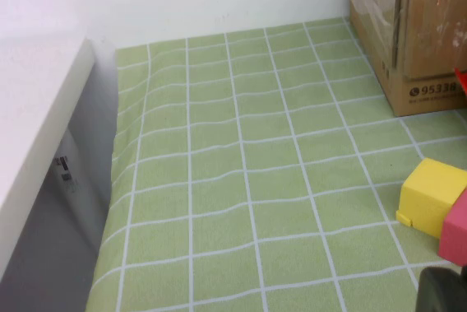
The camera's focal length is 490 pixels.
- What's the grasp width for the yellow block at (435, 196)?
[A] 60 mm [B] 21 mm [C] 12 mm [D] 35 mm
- D
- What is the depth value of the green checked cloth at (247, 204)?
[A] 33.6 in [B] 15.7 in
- B
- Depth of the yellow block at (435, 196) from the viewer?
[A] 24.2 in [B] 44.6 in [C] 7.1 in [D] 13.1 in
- D
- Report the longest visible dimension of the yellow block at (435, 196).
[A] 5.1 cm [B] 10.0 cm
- A
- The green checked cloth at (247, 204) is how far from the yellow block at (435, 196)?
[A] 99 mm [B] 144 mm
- B
